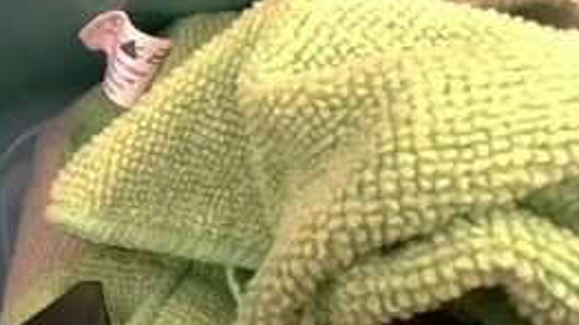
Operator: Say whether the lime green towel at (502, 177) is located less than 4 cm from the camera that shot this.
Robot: no
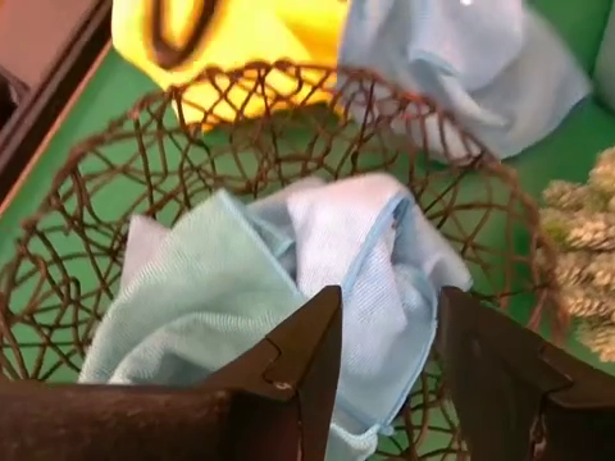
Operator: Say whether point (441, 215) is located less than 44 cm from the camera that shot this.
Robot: yes
